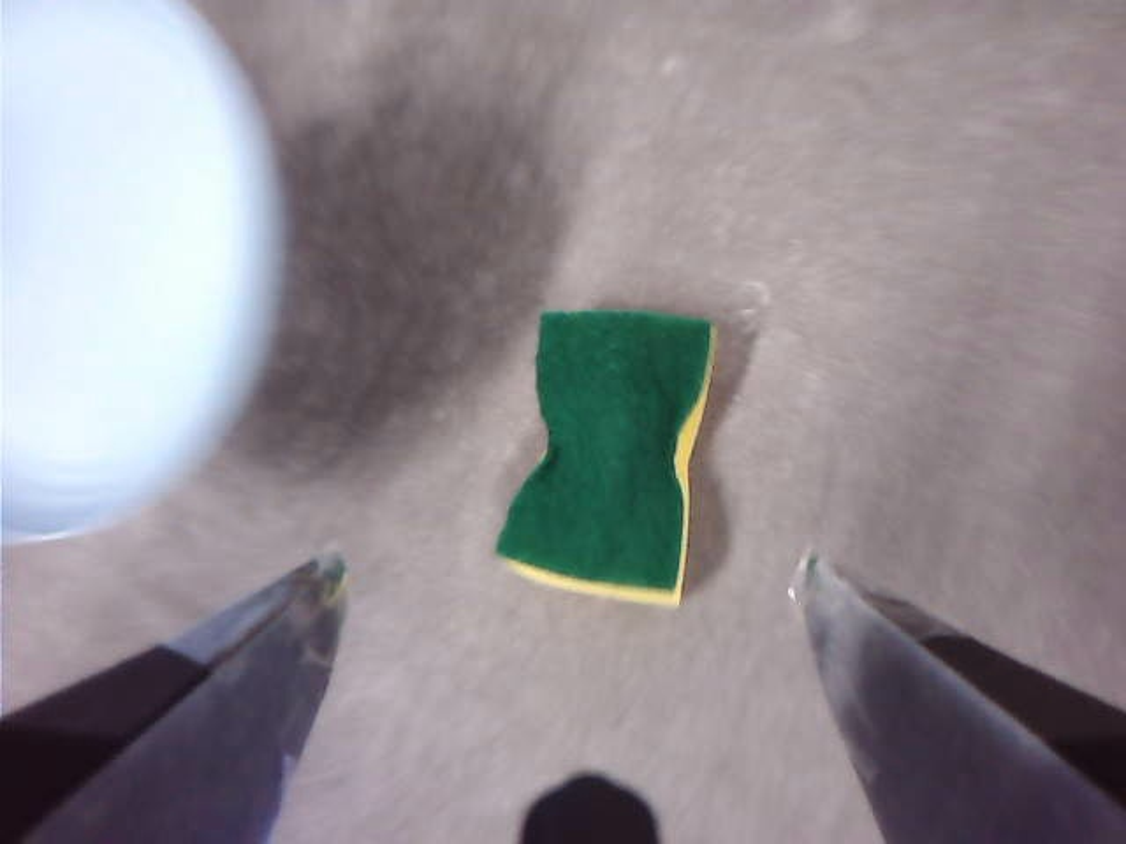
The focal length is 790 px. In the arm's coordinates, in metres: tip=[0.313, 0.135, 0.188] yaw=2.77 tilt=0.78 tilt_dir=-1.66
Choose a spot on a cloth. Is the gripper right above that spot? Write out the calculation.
Cloth: at (611, 454)
Where the gripper would land: (708, 679)
Error right in the picture ≈ -0.026 m
Error up in the picture ≈ 0.073 m
Picture right, in the arm's axes = (cos(yaw), sin(yaw)) = (cos(2.77), sin(2.77)) = (-0.932, 0.363)
Picture up, in the arm's axes = (-sin(yaw), cos(yaw)) = (-0.363, -0.932)
Move = error right * picture right + error up * picture up = -0.026 * (-0.932, 0.363) + 0.073 * (-0.363, -0.932) = (-0.002, -0.077) m
Target = tip + move = (0.313, 0.135) + (-0.002, -0.077) = (0.311, 0.058) m
Length of the move = sqrt((-0.002)^2 + (-0.077)^2) = 0.077 m
Lined up (within 0.02 m)? 0.077 >= 0.02, so no
